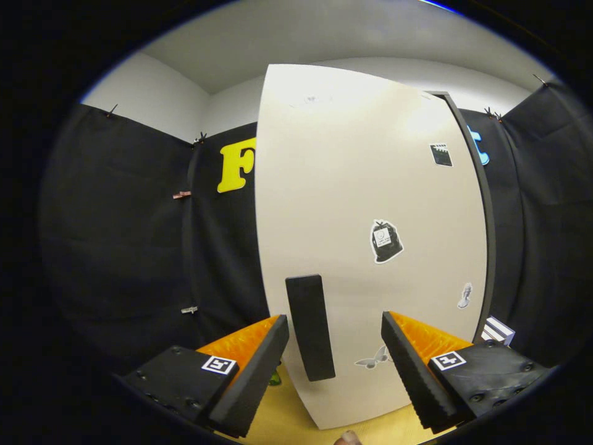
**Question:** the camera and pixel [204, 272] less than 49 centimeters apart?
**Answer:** No

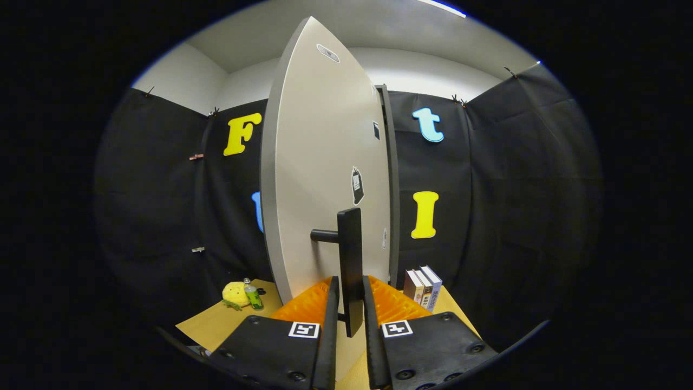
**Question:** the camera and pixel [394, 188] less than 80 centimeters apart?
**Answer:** Yes

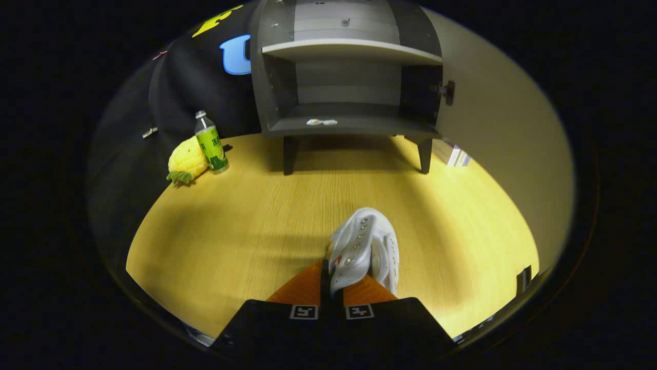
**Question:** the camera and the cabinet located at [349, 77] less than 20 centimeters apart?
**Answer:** No

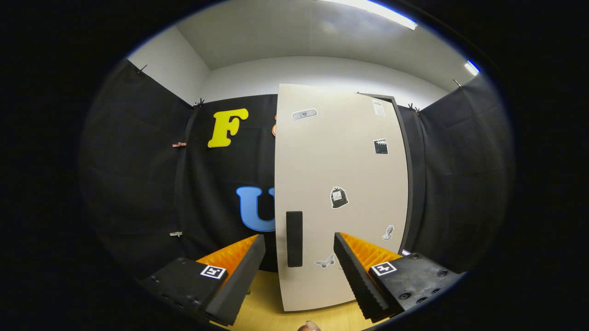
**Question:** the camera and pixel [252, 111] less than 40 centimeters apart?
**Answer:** No

